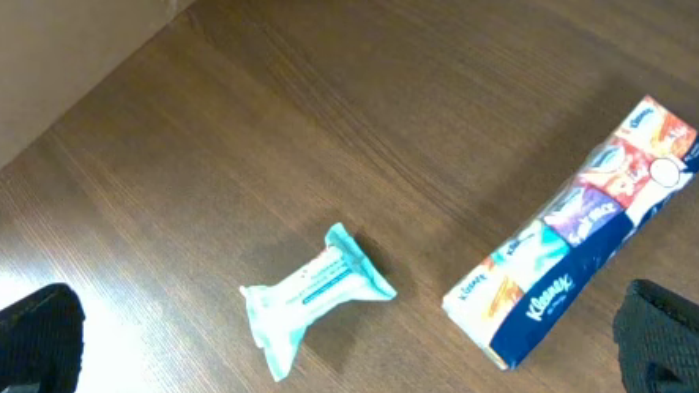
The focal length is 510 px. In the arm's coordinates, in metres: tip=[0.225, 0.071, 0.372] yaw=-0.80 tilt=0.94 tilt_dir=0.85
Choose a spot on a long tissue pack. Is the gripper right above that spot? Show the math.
Long tissue pack: at (513, 295)
Spot straight below the gripper: (412, 376)
Error right in the picture ≈ 0.082 m
Error up in the picture ≈ 0.056 m
Picture right, in the arm's axes = (cos(yaw), sin(yaw)) = (cos(-0.80), sin(-0.80)) = (0.697, -0.717)
Picture up, in the arm's axes = (-sin(yaw), cos(yaw)) = (0.717, 0.697)
Move = error right × picture right + error up × picture up = 0.082 × (0.697, -0.717) + 0.056 × (0.717, 0.697) = (0.097, -0.020) m
New position = tip + move = (0.225, 0.071) + (0.097, -0.020) = (0.322, 0.051) m
Distance to move = √(0.097² + (-0.020)²) = 0.099 m
Lined up (within 0.02 m)? 0.099 ≥ 0.02, so no
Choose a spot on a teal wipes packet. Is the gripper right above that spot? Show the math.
Teal wipes packet: at (338, 278)
Spot straight below the gripper: (412, 376)
Error right in the picture ≈ -0.060 m
Error up in the picture ≈ 0.073 m
Picture right, in the arm's axes = (cos(yaw), sin(yaw)) = (cos(-0.80), sin(-0.80)) = (0.697, -0.717)
Picture up, in the arm's axes = (-sin(yaw), cos(yaw)) = (0.717, 0.697)
Move = error right × picture right + error up × picture up = -0.060 × (0.697, -0.717) + 0.073 × (0.717, 0.697) = (0.011, 0.094) m
New position = tip + move = (0.225, 0.071) + (0.011, 0.094) = (0.236, 0.165) m
Distance to move = √(0.011² + 0.094²) = 0.095 m
Lined up (within 0.02 m)? 0.095 ≥ 0.02, so no
